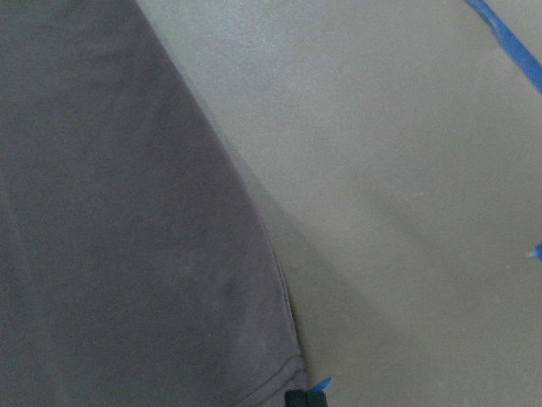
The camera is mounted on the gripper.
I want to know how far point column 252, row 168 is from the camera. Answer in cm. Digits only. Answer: 21.8
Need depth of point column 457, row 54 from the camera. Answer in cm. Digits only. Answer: 21.8
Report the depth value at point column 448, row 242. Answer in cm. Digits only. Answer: 19.9
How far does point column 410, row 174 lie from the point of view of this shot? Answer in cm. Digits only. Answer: 20.8
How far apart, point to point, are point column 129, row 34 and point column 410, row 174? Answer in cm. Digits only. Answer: 18.9
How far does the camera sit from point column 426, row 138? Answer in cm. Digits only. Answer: 21.0
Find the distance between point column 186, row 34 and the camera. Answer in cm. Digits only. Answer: 24.0
